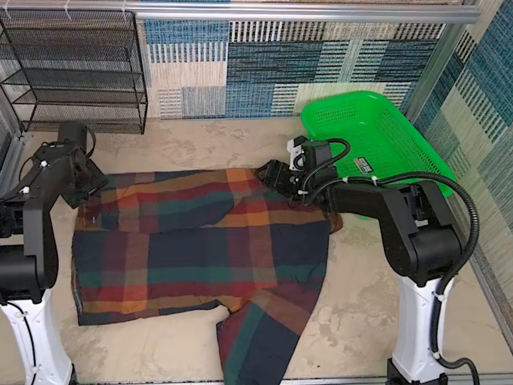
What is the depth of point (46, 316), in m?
0.594
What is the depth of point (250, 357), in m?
0.798
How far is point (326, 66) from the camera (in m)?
1.150
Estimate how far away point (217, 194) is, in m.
1.004
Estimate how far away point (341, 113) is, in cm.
119.0
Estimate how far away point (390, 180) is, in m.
0.652
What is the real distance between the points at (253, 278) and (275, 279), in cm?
4.9
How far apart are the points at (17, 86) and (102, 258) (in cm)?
57.0
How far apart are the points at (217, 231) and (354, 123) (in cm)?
54.4
